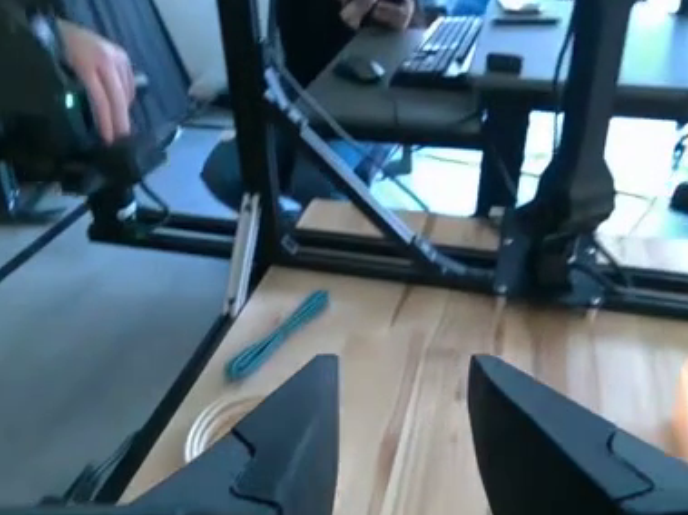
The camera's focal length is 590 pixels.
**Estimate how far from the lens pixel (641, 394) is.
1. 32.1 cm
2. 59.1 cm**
2

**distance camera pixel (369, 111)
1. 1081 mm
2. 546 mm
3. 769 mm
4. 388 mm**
1

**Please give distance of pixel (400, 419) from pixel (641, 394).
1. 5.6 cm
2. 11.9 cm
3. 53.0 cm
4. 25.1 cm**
4

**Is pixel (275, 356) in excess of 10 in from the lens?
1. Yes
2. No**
1

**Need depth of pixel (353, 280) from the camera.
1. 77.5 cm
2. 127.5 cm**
1

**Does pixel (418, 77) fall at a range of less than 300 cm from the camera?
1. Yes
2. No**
1

